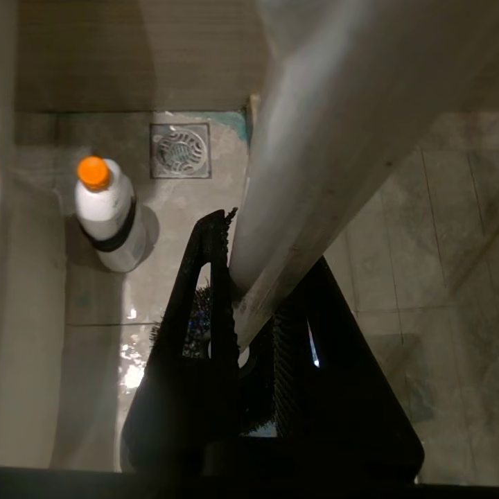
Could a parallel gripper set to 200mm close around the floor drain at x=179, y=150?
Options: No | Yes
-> Yes
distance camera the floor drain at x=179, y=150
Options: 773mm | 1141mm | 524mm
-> 773mm
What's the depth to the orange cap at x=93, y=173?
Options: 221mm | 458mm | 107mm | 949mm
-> 458mm
